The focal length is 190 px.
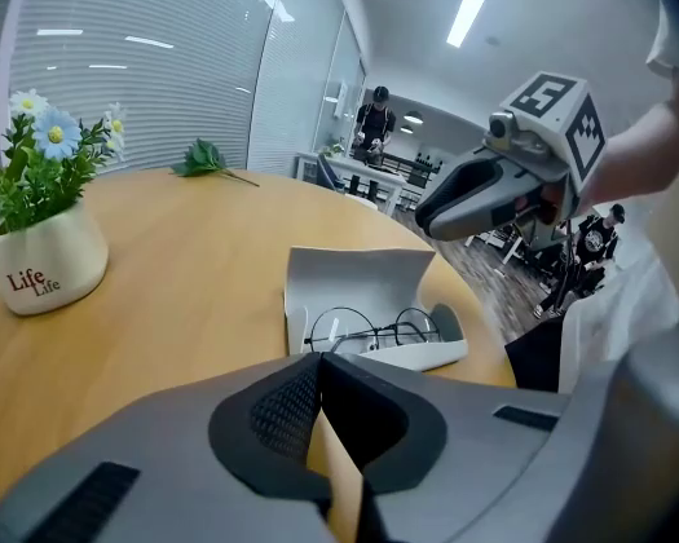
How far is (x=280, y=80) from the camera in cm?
94.9

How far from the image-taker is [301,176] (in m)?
1.756

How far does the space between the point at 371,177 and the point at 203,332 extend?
174.9 centimetres

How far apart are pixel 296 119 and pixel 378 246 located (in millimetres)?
1692

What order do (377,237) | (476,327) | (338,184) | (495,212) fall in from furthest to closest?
(338,184) > (377,237) > (476,327) > (495,212)

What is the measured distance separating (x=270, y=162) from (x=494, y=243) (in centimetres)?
473.6

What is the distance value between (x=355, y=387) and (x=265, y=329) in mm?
94

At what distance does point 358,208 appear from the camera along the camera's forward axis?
1.683ft

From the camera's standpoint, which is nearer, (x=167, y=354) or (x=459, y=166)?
(x=167, y=354)

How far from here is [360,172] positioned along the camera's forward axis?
5.219ft

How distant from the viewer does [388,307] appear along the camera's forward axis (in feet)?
0.619

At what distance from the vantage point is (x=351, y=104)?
2.616 m

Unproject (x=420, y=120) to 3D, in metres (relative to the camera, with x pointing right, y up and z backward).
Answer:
(1.955, 3.401, -3.656)

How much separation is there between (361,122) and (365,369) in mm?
2886

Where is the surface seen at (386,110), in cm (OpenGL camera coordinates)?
(63.4, 199.8, -199.8)

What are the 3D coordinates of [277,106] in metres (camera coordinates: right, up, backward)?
(-0.409, 1.162, -1.064)

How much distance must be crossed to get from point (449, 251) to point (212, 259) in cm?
316.4

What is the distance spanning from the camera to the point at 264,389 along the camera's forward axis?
65 mm

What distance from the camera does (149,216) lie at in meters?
0.220

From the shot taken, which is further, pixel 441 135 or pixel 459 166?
pixel 441 135

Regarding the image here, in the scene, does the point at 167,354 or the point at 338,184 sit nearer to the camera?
the point at 167,354

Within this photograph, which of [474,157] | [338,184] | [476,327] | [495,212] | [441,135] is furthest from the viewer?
[441,135]

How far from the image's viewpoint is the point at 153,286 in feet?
0.443
